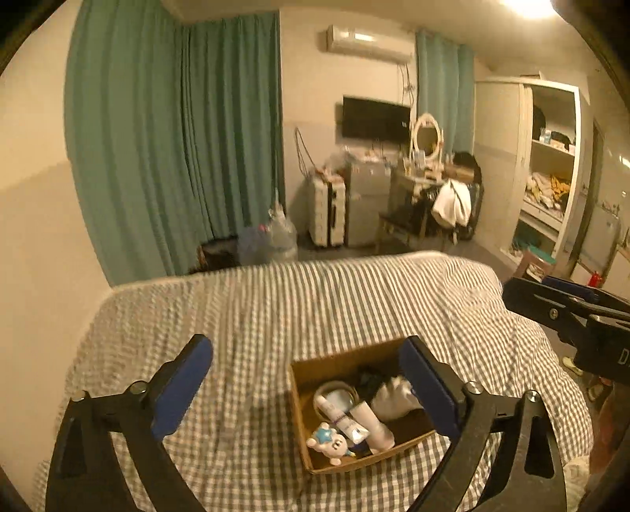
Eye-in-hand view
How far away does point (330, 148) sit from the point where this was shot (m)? 2.12
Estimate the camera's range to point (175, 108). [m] 1.58
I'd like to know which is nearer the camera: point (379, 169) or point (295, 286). point (295, 286)
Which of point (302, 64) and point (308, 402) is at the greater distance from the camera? point (302, 64)
